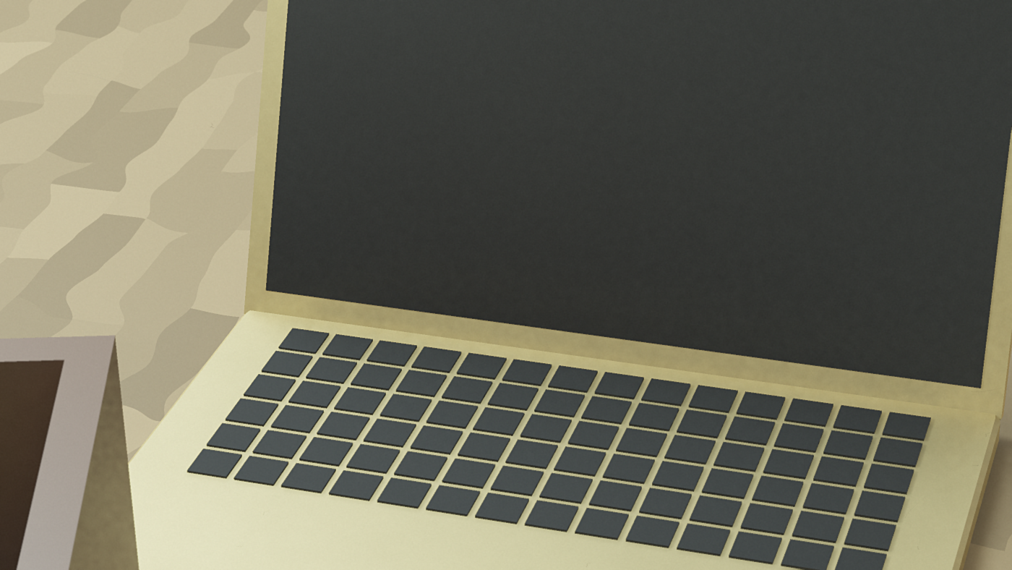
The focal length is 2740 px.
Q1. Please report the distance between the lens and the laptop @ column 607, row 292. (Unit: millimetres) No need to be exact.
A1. 1094 millimetres

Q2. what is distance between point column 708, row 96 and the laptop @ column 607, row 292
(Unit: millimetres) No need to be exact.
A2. 89 millimetres

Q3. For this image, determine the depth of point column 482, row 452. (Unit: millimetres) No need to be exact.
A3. 1038 millimetres

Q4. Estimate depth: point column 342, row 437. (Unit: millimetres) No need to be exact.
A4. 1050 millimetres

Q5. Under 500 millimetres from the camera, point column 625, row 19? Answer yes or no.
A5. No

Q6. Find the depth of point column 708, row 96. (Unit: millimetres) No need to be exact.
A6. 1073 millimetres

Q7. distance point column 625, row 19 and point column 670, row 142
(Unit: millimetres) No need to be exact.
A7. 52 millimetres

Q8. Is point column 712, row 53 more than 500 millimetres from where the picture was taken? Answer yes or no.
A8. Yes

